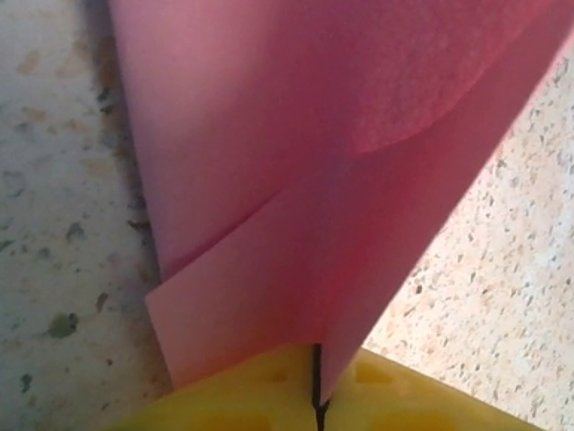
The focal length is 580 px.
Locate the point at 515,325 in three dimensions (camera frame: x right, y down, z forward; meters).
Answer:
(0.065, 0.031, 0.166)

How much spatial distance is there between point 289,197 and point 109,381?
0.116 feet

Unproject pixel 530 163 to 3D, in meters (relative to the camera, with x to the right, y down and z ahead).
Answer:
(0.064, -0.014, 0.148)

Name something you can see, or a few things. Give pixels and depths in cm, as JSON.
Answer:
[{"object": "folded pink paper sheet", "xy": [360, 27], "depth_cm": 7.7}]

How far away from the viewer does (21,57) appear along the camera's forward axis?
6.4 cm

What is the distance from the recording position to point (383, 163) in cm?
8.0

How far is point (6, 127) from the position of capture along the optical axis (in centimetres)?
6.5

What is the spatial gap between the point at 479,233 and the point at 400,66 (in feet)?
0.241

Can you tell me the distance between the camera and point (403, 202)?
3.08 inches

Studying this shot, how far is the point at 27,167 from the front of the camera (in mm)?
68

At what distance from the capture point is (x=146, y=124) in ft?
0.238

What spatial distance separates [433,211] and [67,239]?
4.6 centimetres

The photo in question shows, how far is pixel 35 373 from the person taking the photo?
0.076 metres

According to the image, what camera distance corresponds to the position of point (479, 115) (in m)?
0.073

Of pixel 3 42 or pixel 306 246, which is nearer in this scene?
pixel 3 42

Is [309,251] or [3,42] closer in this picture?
[3,42]
